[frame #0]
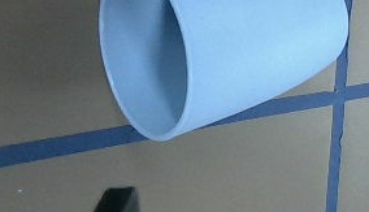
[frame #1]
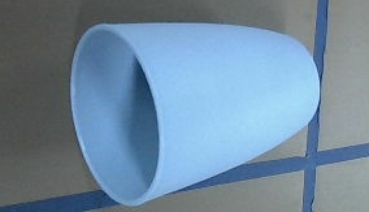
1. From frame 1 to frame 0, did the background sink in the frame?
no
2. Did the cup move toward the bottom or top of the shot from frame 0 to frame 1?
bottom
